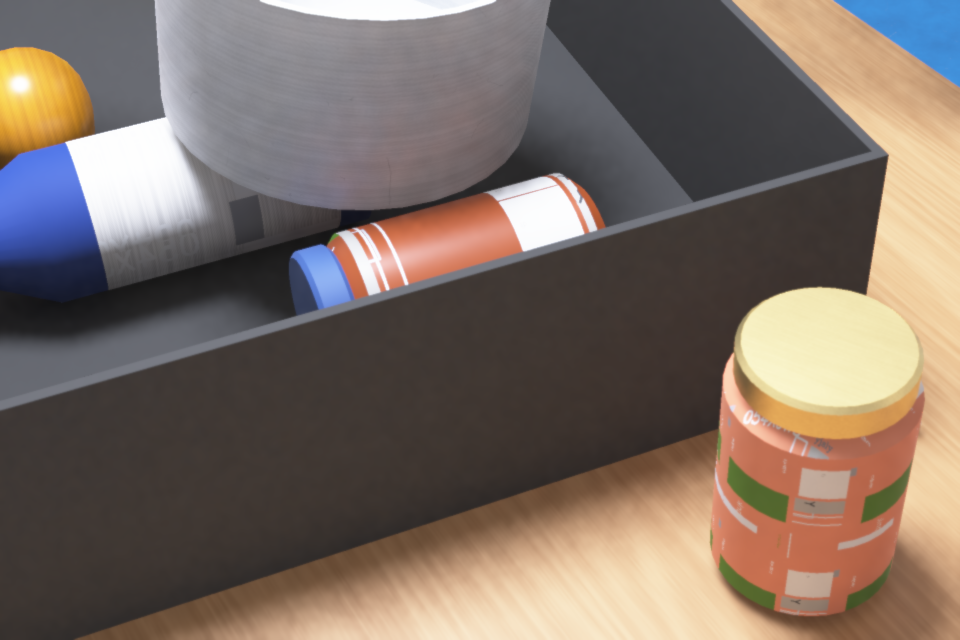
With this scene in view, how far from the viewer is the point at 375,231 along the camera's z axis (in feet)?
2.191

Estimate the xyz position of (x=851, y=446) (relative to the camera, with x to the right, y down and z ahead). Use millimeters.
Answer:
(123, 42, 543)

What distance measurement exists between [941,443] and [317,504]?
10.02 inches

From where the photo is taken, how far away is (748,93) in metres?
0.700

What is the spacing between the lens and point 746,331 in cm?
56.1

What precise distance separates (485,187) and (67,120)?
202 millimetres

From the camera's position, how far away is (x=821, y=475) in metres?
0.548

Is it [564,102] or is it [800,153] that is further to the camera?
[564,102]

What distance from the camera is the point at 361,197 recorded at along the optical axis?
0.677m

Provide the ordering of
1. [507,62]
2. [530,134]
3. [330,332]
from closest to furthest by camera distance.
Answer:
[330,332] < [507,62] < [530,134]

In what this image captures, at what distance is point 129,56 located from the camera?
0.901 metres

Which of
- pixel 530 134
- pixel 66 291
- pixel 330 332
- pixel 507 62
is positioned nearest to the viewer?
pixel 330 332

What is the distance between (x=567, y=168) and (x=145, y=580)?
1.033 feet

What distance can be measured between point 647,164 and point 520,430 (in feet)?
0.737

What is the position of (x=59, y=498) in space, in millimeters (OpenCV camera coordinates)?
(-144, 61, 563)

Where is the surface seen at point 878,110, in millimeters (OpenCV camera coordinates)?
(204, -107, 842)

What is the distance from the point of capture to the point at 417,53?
631 millimetres

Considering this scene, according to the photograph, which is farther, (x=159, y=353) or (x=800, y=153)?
(x=159, y=353)

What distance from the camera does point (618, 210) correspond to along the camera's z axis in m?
0.784

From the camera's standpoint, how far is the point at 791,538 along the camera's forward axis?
1.877 ft

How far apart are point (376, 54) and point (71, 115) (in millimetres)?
217

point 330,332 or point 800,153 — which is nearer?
point 330,332

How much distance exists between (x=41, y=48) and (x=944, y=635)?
0.581 meters
